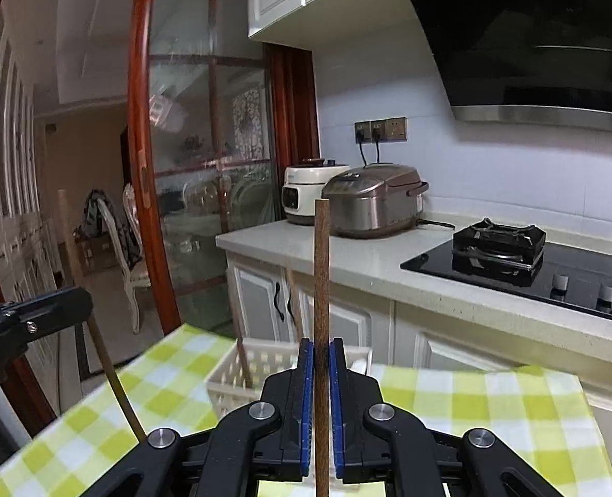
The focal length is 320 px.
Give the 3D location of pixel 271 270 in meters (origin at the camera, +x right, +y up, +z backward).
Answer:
(-0.106, -0.069, -0.986)

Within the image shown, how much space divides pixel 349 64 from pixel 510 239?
3.448ft

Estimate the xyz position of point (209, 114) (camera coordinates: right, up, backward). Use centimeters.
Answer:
(-42.5, 58.7, -126.8)

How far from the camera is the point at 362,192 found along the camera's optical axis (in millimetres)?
903

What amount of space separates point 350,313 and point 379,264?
145 millimetres

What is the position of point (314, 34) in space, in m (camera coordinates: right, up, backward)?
(0.023, 0.928, -1.155)

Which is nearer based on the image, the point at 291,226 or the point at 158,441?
the point at 158,441

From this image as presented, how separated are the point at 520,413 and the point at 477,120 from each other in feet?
2.817

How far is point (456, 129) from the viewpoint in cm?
98.0

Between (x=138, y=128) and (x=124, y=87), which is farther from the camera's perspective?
(x=124, y=87)

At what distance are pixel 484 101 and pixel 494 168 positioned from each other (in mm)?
241

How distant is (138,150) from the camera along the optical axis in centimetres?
105.3

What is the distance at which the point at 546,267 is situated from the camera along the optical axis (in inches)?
22.70

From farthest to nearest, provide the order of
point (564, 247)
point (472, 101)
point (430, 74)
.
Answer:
1. point (430, 74)
2. point (472, 101)
3. point (564, 247)

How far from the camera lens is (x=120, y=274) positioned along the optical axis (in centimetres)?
374.3

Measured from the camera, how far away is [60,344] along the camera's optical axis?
6.512 ft

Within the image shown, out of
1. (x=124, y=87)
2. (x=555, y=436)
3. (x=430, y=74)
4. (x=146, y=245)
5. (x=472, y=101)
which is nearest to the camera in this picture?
(x=555, y=436)

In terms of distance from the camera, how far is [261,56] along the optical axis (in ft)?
4.502

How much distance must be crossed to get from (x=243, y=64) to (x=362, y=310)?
49.53 inches

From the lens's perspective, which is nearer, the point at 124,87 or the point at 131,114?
the point at 131,114

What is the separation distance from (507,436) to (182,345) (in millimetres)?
606

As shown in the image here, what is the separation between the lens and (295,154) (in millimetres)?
1543

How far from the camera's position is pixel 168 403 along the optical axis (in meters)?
0.432
